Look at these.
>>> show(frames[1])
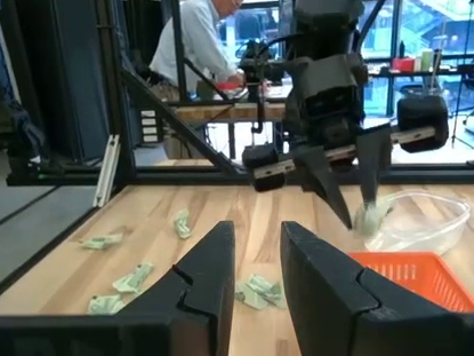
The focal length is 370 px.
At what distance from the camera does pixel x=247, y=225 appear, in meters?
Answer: 0.56 meters
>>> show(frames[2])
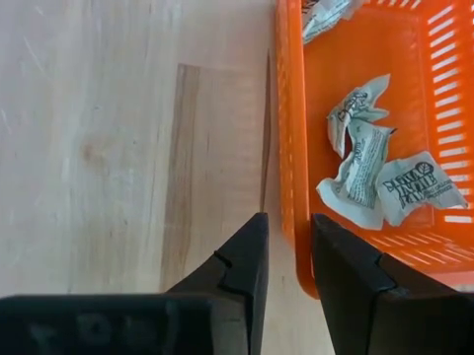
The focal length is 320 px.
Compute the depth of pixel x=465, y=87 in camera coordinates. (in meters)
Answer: 0.15 meters
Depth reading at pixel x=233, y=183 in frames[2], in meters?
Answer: 0.15 meters
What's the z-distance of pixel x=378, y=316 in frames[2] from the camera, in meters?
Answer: 0.06 meters
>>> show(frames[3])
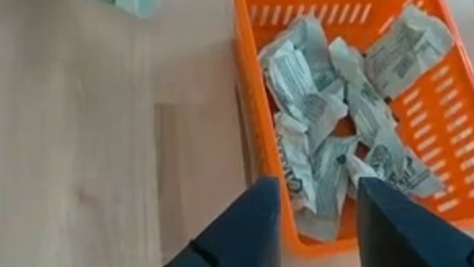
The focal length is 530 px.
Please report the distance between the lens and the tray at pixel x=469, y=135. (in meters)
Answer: 0.25 meters
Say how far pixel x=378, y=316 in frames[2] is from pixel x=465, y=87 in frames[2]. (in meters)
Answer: 0.15 meters
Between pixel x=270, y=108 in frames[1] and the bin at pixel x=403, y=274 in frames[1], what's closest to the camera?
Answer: The bin at pixel x=403, y=274 in frames[1]
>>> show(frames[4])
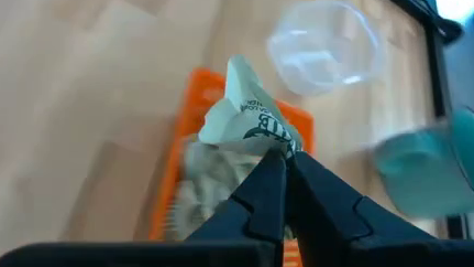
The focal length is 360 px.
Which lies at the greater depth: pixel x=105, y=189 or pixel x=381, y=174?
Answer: Pixel x=381, y=174
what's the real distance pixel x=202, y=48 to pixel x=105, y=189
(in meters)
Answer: 0.16 meters
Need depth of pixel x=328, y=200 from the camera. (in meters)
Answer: 0.07 meters
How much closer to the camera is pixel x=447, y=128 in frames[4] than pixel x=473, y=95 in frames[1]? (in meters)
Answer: 3.81 meters
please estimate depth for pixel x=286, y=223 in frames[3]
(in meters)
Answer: 0.20 meters
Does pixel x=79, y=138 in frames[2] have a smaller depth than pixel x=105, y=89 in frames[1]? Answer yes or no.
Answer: Yes
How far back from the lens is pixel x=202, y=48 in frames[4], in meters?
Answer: 0.34 meters
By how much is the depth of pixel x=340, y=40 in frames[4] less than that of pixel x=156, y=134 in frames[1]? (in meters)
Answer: 1.56 meters
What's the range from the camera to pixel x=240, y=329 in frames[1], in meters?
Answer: 0.35 meters
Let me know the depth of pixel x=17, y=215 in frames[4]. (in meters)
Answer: 0.23 meters
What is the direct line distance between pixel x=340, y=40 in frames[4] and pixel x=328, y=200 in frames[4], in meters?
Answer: 0.42 meters
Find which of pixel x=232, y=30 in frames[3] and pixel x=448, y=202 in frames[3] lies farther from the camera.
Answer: Pixel x=232, y=30 in frames[3]
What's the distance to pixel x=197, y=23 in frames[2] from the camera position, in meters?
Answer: 0.16 meters
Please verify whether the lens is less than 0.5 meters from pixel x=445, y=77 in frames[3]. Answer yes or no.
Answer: Yes
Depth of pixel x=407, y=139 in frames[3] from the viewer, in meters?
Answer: 0.29 meters
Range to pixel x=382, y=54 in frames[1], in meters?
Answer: 4.25 meters
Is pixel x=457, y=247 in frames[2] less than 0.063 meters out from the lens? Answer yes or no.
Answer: No
